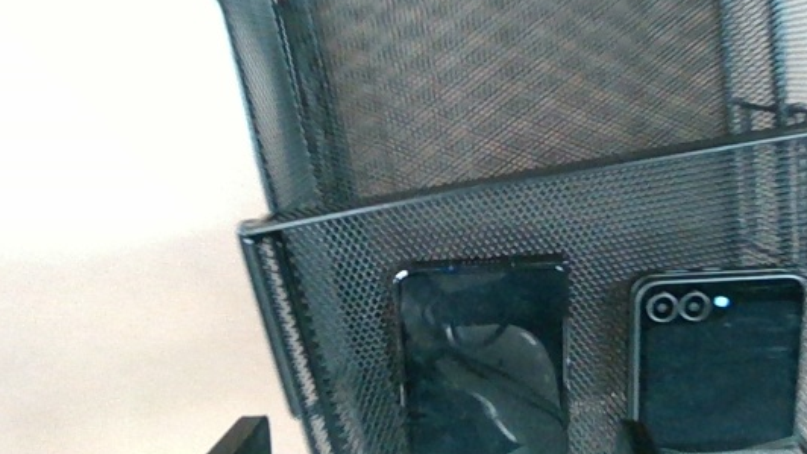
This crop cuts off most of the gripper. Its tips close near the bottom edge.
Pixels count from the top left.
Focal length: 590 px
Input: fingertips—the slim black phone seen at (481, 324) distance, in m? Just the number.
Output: 0.080
